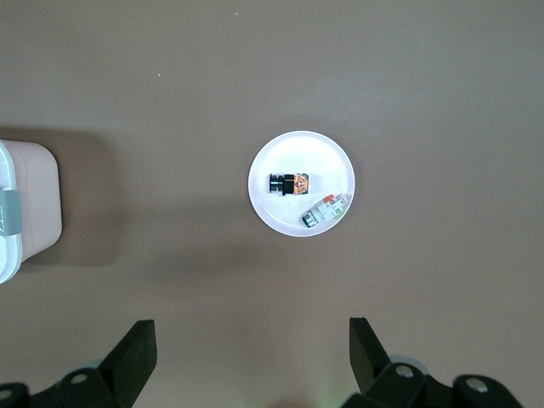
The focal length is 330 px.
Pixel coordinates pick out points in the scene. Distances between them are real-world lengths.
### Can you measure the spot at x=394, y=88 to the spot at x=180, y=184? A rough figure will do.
16 inches

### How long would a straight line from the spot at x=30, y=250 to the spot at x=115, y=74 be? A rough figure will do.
13 inches

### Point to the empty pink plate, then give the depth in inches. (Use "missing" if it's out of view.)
missing

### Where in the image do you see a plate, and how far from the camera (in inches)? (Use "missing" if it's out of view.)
x=297, y=153, 23 inches

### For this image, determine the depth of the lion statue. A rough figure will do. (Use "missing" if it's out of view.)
missing

